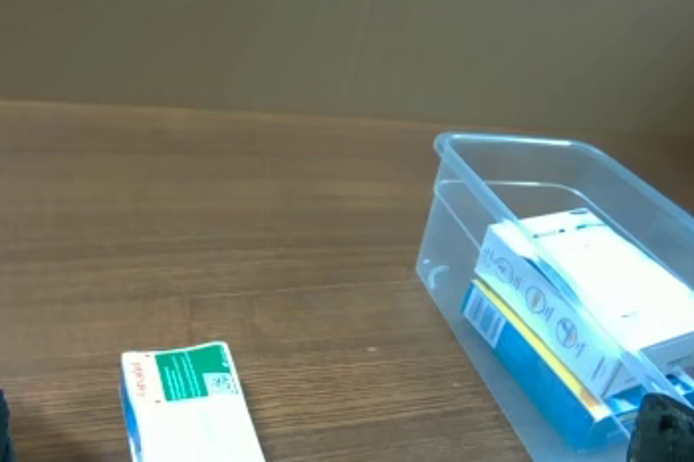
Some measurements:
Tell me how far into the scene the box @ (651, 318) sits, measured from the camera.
approximately 32.4 cm
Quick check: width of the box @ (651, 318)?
approximately 11.9 cm
